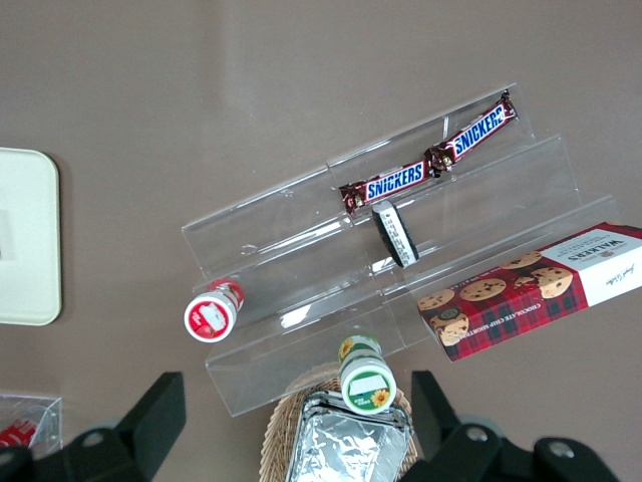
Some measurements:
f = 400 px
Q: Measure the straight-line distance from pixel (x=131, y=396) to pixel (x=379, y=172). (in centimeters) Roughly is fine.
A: Looks like 50 centimeters.
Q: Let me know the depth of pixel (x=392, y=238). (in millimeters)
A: That's 463 millimeters.
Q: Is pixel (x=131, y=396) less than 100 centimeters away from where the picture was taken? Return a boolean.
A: true
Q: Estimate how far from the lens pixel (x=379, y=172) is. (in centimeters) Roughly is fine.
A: 57 centimeters, roughly.
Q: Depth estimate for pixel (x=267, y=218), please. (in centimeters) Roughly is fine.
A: Its depth is about 57 centimeters.
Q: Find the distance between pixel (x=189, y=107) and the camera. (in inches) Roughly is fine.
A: Somewhere near 22 inches.
